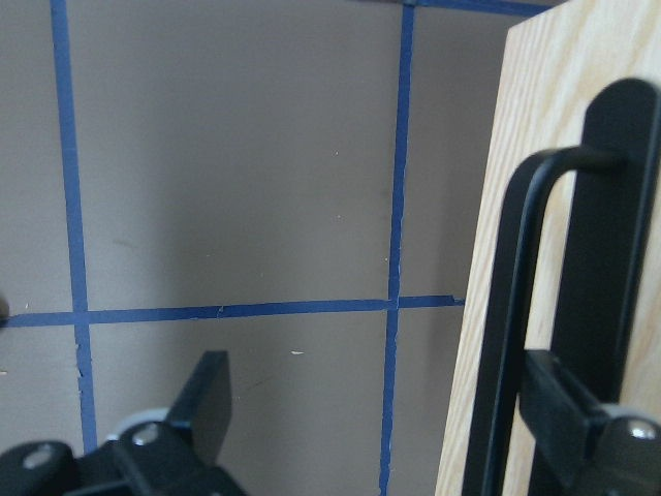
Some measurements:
[INFO] Hand cam up/down from the gripper axis for the handle at (506, 311): up
[INFO] the handle at (506, 311) side-to-side offset from the fingertips (centimetres; positive means left): -3.6
